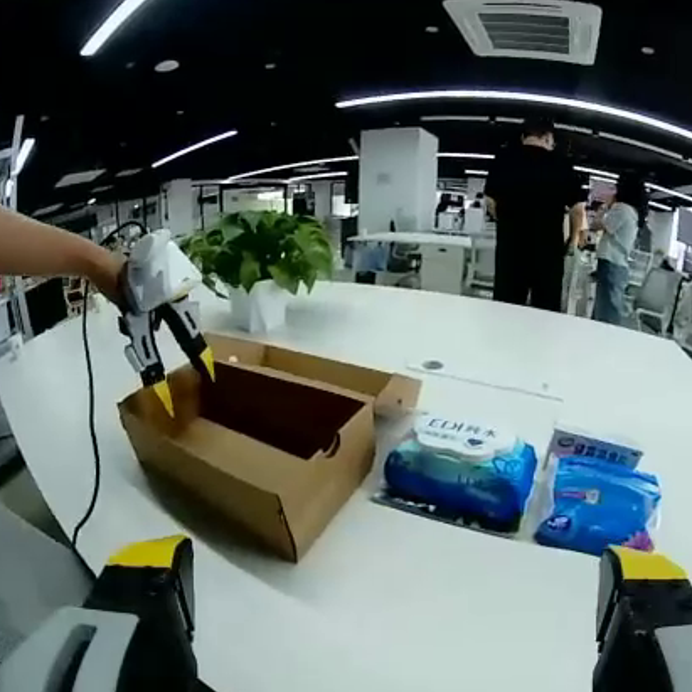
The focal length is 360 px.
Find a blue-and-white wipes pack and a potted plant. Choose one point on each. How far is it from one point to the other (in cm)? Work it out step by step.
Blue-and-white wipes pack: pixel (463, 467), depth: about 32.8 cm
Potted plant: pixel (261, 253), depth: about 71.4 cm
Gap in the image plane: about 51.5 cm
Depth gap = 71.4 - 32.8 = 38.6 cm
Distance = sqrt(gap in the image plane^2 + depth gap^2) = sqrt(51.5^2 + 38.6^2) = 64.4 cm
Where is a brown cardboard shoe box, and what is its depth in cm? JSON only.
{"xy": [268, 447], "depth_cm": 43.0}
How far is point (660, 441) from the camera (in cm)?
44.4
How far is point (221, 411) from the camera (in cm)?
47.1
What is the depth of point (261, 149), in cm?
469.8
